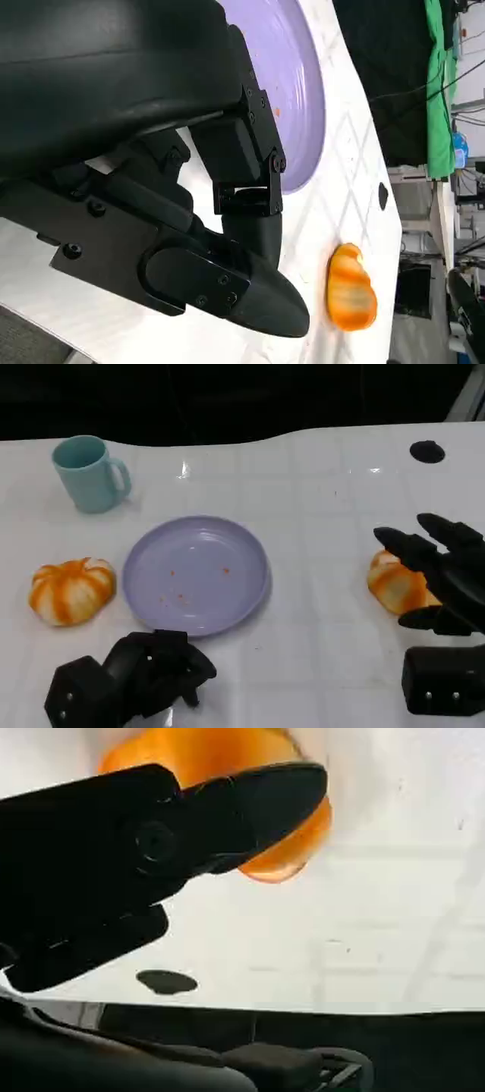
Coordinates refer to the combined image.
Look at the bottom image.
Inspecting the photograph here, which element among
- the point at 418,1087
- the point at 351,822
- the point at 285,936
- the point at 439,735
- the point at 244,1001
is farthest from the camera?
the point at 418,1087

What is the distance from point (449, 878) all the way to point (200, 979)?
268mm

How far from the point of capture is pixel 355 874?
0.311 metres

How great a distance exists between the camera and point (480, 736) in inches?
8.31

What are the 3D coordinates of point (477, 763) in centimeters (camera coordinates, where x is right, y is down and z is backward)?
(9.9, -6.2, -22.4)

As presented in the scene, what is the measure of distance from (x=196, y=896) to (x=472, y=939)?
195 millimetres

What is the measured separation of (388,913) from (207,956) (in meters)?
0.166

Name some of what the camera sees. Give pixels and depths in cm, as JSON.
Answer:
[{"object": "bread", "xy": [243, 750], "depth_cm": 21.7}]

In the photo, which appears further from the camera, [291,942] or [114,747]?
[291,942]

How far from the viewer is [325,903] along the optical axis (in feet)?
1.128

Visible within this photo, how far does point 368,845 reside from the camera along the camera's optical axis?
28.5 centimetres

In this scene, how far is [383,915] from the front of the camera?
0.348 meters

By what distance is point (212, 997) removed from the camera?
541 mm

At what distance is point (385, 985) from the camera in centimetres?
45.1

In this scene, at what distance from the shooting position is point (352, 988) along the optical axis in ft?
1.531

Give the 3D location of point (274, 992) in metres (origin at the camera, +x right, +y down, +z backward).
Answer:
(0.031, 0.079, -0.500)

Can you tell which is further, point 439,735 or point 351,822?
point 351,822

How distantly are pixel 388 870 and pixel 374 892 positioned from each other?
25mm
